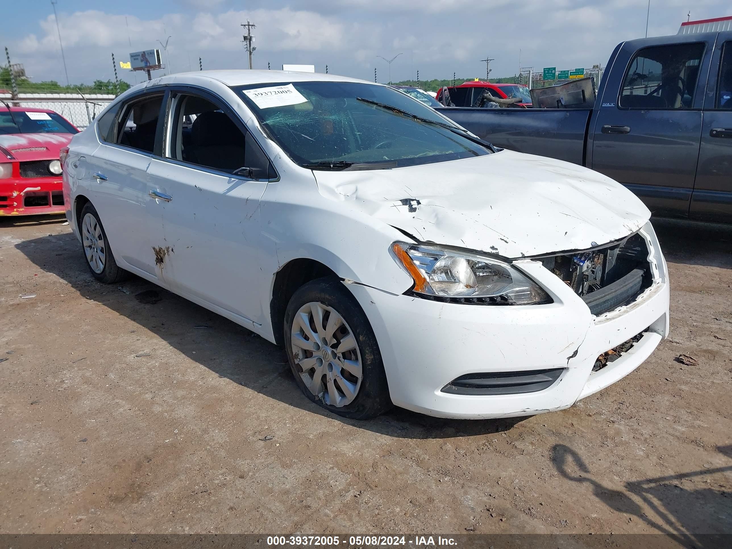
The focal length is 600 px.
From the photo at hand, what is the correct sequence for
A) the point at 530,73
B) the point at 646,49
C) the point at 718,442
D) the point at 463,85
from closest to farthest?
1. the point at 718,442
2. the point at 646,49
3. the point at 463,85
4. the point at 530,73

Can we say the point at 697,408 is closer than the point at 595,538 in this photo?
No

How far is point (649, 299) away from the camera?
2961 mm

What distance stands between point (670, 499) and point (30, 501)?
2.61m

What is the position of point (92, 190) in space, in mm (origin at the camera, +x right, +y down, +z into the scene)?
(-2187, -671, 4766)

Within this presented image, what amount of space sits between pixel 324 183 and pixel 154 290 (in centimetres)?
276

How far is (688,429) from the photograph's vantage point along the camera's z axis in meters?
2.84

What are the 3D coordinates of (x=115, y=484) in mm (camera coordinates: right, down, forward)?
(-1078, 904, 2568)

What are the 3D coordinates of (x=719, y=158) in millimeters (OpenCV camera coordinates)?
(3072, -1006, 5184)

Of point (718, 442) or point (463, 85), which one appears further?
point (463, 85)

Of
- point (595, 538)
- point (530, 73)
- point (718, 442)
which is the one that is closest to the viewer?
point (595, 538)

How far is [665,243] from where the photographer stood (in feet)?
20.1

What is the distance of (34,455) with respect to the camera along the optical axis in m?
2.80

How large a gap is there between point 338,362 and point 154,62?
54998 millimetres

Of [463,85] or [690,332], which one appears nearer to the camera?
[690,332]

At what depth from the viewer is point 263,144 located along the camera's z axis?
3.23 meters

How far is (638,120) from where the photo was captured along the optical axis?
557 cm

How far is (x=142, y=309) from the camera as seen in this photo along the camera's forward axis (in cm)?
468

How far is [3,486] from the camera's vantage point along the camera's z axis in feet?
8.47

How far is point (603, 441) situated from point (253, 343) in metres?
2.25

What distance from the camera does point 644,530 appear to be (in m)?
2.22

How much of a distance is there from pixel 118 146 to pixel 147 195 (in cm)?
88

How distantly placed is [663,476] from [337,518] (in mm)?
1379
